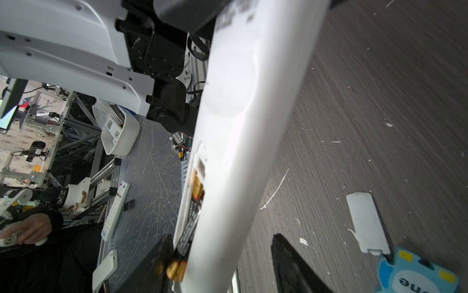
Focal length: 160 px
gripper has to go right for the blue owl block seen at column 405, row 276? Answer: Yes.
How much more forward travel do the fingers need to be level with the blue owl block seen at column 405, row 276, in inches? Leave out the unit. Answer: 0.9
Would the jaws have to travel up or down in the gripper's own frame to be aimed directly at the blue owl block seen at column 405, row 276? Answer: down
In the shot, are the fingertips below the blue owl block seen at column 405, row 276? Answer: No.
